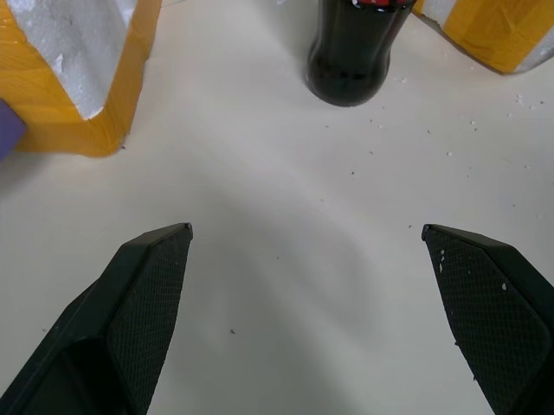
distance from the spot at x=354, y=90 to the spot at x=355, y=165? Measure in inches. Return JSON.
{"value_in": 2.1}
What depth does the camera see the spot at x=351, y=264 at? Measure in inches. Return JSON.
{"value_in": 7.1}
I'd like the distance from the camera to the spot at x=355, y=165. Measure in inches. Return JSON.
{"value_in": 8.3}
